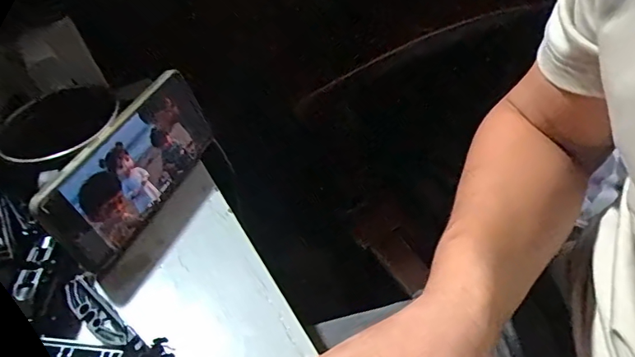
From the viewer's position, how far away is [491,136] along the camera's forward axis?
380 millimetres

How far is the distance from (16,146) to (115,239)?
0.435 feet

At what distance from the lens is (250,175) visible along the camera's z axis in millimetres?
573

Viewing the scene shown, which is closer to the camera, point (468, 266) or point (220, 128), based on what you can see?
point (468, 266)

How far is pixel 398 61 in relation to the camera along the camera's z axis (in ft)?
1.875

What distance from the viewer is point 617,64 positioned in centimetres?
24.1

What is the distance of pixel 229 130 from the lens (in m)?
0.517

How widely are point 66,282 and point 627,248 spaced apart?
1.215 feet

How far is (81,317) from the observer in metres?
0.326

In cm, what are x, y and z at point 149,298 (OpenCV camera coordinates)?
(-12.2, 8.7, 35.4)

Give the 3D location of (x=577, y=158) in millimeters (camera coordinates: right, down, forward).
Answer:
(203, -16, 382)

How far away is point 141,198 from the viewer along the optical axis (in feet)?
1.266

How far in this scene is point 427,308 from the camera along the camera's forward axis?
232mm

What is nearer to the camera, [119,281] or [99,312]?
[99,312]

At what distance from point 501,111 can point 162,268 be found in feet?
0.960

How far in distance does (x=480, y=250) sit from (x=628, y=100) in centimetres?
10.3

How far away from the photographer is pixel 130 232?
0.377m

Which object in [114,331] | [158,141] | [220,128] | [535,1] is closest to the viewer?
[114,331]

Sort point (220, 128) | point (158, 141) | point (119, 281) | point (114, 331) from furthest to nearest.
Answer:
point (220, 128), point (158, 141), point (119, 281), point (114, 331)

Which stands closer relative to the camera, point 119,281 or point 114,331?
point 114,331

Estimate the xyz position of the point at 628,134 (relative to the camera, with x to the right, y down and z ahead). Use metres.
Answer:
(0.156, -0.022, 0.245)

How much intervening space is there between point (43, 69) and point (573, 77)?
18.25 inches

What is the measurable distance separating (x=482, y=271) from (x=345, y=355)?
0.086 meters
